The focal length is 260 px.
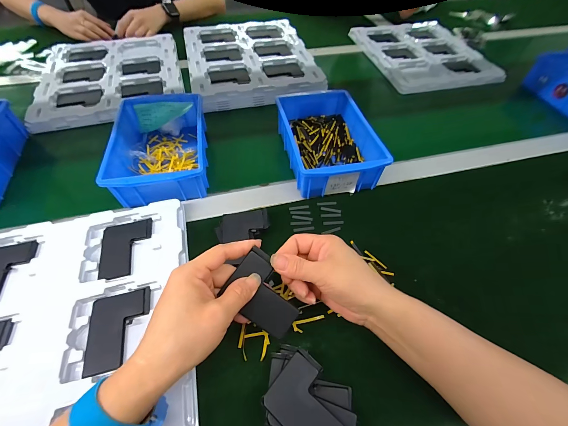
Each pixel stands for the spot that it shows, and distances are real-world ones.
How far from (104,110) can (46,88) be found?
6.05 inches

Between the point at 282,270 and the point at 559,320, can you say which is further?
the point at 559,320

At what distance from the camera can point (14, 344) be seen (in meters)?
0.270

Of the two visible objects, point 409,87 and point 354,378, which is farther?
point 409,87

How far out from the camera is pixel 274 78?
57.3 centimetres

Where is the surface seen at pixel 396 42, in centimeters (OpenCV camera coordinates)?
(32.5, -49.3, 76.4)

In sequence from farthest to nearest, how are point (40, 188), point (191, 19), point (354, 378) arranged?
point (191, 19)
point (40, 188)
point (354, 378)

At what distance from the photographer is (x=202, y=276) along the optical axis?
225 millimetres

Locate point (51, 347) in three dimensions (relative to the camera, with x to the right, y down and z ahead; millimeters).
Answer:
(-231, 134, 263)

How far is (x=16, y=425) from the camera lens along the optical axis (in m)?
0.230

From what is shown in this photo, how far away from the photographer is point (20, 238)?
1.114 ft

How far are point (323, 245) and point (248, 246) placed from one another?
7.5 centimetres

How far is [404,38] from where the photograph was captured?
2.539 feet

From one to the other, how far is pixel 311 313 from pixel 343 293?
0.085m

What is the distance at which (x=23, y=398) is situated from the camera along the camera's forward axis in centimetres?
24.0

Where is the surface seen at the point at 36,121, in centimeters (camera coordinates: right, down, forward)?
(-45.4, -16.7, 48.5)

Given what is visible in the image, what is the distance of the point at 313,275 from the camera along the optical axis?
0.801 feet

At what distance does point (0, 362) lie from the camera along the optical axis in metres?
0.260

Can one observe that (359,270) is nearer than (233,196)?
Yes

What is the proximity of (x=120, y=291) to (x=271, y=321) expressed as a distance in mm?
184

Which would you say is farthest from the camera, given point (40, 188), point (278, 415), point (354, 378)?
point (40, 188)

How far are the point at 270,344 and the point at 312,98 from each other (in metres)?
0.412

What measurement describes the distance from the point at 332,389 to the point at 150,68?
28.19 inches
